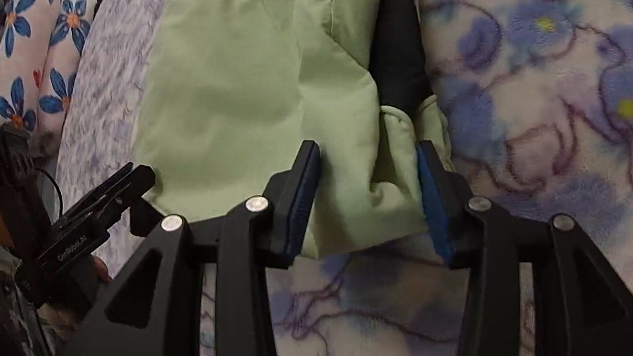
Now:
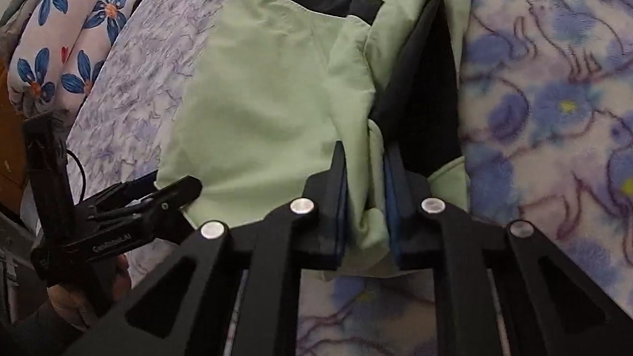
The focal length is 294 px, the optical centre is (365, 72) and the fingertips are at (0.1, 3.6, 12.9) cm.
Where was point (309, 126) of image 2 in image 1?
[273, 92]
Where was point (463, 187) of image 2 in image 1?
[439, 128]
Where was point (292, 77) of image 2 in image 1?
[244, 42]
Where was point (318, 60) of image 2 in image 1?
[269, 20]
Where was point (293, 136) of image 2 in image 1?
[258, 106]
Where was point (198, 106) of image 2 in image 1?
[156, 91]
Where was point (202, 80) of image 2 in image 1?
[157, 62]
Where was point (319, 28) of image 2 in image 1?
out of view
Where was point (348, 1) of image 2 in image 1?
out of view
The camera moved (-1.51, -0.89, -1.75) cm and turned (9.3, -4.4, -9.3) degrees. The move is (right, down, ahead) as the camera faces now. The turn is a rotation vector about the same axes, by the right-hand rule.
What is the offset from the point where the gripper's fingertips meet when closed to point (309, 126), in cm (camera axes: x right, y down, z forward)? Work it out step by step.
Same point in image 1: (273, 92)
Lens distortion: too large to triangulate
Depth ≈ 19.5 cm
Right of the camera = (x − centre x) × depth / focal length = (309 − 365) × 19.5 / 294 = -3.7 cm
Down from the camera = (y − centre y) × depth / focal length = (126 − 72) × 19.5 / 294 = 3.6 cm
From the fingertips = (right, down, depth) − fingertips = (-3.7, 3.6, 19.5) − (0.1, 3.6, 12.9) = (-3.8, 0.0, 6.6) cm
Between the fingers? no
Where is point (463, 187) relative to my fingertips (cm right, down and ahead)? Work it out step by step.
Same point in image 1: (439, 128)
Lens distortion: too large to triangulate
Depth ≈ 14.7 cm
Right of the camera ≈ 5.4 cm
Down from the camera ≈ 6.4 cm
From the fingertips = (right, down, depth) − fingertips = (5.4, 6.4, 14.7) − (0.1, 3.6, 12.9) = (5.3, 2.8, 1.8) cm
Between the fingers? no
